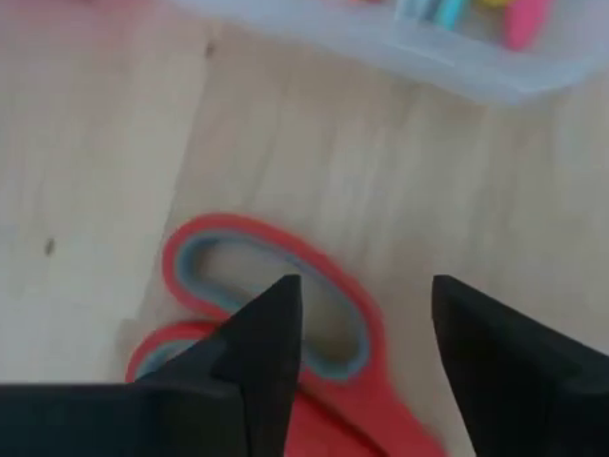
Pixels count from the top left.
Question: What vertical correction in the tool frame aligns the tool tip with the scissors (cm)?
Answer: 4.1 cm down in the tool frame.

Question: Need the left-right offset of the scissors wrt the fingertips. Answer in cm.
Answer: Close to 0.3 cm left.

